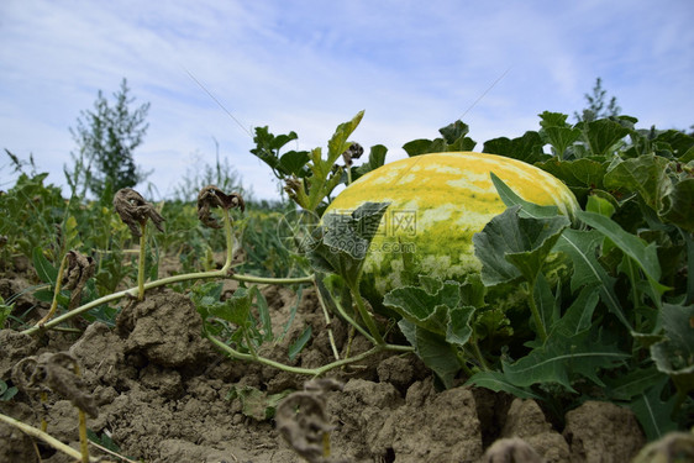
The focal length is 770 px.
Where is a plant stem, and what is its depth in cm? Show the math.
Position in the image: (161, 284)
Opposite edges: (22, 331), (311, 277)
Apparent span = √((311 − 22)² + (331 − 277)²) = 294 px
True span ≈ 36.1 cm
Distance from the camera = focal length × true span / apparent span = 770 × 36.1 / 294 = 94.5 cm
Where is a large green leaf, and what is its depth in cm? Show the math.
Position in the image: (563, 361)
Opposite edges: (504, 373), (627, 354)
Apparent span = √((627 − 504)² + (373 − 354)²) = 124 px
True span ≈ 11.6 cm
Distance from the camera = focal length × true span / apparent span = 770 × 11.6 / 124 = 72.0 cm
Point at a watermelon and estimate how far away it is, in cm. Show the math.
Position in the image: (441, 211)
Opposite edges: (325, 211), (550, 174)
Apparent span = √((550 − 325)² + (211 − 174)²) = 228 px
True span ≈ 27.4 cm
Distance from the camera = focal length × true span / apparent span = 770 × 27.4 / 228 = 92.5 cm
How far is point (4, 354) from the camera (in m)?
0.869
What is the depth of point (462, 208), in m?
0.914
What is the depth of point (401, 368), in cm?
88.2
